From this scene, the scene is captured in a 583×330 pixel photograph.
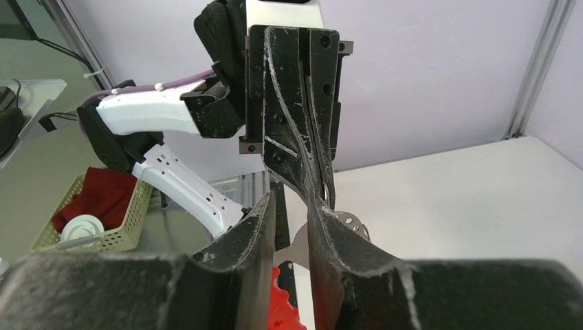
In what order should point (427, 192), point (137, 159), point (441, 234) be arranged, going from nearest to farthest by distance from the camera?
point (137, 159) < point (441, 234) < point (427, 192)

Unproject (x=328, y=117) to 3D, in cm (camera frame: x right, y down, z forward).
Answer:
(2.2, -3.0, 19.2)

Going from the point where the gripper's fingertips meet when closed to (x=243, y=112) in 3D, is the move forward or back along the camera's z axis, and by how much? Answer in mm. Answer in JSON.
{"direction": "forward", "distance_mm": 166}

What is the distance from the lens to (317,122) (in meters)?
0.189

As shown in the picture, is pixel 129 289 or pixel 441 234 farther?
pixel 441 234

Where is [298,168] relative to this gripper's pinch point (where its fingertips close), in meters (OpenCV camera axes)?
(0.005, -0.015, 0.048)

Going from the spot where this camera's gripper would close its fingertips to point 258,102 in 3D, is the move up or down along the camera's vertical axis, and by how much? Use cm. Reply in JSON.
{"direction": "up", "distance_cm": 6.3}

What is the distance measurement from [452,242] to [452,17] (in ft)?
1.625

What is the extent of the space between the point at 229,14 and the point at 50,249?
0.701 metres

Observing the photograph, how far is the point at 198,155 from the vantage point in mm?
814

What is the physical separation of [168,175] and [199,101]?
8.29 inches

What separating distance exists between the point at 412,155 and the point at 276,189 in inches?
16.86

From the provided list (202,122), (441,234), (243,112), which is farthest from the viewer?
(441,234)

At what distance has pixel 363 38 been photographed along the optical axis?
2.199ft

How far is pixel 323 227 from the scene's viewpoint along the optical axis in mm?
97

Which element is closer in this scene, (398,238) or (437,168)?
(398,238)

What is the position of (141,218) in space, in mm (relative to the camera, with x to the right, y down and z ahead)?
(-396, 140, 769)

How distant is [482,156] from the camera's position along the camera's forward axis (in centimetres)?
77.8

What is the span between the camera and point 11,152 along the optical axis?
45.0 centimetres

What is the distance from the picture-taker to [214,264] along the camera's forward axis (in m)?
0.067

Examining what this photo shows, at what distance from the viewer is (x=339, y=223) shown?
10.1 cm

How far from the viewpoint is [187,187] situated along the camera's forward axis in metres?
0.502

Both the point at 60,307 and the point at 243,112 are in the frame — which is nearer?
the point at 60,307

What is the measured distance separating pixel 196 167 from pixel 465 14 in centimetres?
76.8

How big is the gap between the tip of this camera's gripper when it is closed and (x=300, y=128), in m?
0.053

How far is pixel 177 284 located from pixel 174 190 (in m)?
0.500

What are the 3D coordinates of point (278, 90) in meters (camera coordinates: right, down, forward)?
(-0.010, -0.048, 0.191)
